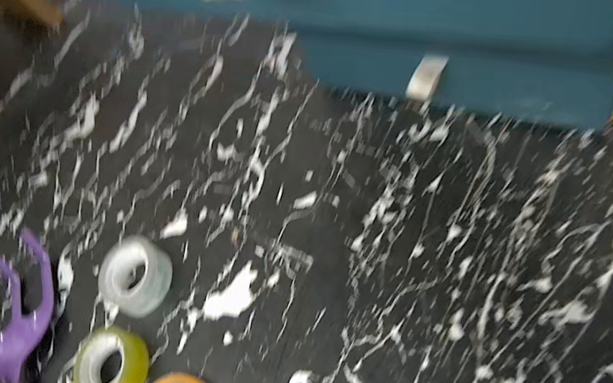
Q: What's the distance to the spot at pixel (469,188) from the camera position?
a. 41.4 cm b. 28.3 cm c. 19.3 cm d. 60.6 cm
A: b.
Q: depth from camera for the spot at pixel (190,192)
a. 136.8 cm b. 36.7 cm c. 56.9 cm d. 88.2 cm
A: b.
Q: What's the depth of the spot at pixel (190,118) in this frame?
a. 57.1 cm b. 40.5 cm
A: b.
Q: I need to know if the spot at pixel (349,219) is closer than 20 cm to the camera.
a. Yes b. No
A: b.
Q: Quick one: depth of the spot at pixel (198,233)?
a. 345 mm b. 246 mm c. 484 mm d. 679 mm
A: a.
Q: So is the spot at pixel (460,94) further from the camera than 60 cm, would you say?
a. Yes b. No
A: b.
